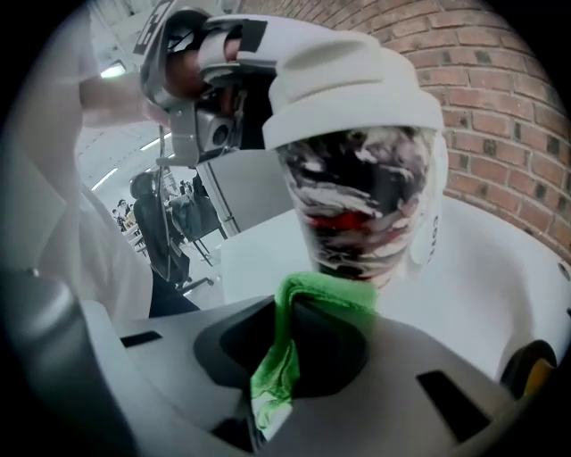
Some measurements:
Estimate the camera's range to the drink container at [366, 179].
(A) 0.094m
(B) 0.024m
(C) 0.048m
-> C
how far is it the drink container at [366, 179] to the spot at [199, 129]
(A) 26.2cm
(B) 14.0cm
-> B
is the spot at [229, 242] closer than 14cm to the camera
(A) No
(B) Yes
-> A
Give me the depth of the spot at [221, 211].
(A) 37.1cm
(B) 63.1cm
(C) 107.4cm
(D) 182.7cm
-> B
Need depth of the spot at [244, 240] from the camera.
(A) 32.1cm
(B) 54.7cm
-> A
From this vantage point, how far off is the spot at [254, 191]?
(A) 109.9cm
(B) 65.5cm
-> B
